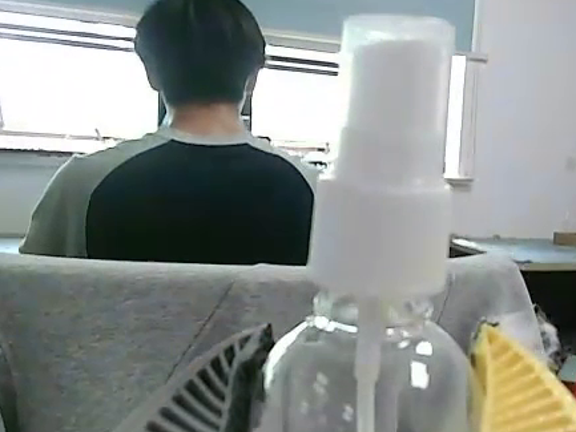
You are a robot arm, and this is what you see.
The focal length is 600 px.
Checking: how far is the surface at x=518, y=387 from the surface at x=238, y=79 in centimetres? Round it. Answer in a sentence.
A string stretched from the surface at x=518, y=387 to the surface at x=238, y=79 would measure 94 centimetres.
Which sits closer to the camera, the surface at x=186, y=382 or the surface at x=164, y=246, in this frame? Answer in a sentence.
Of the surface at x=164, y=246 and the surface at x=186, y=382, the one nearer the lens is the surface at x=186, y=382.
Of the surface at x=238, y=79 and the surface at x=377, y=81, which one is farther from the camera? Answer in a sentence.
Comparing how far the surface at x=377, y=81 and the surface at x=238, y=79 are from the camera, the farther is the surface at x=238, y=79.
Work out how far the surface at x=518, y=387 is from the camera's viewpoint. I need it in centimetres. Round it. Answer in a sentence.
In this image, the depth of the surface at x=518, y=387 is roughly 10 centimetres.
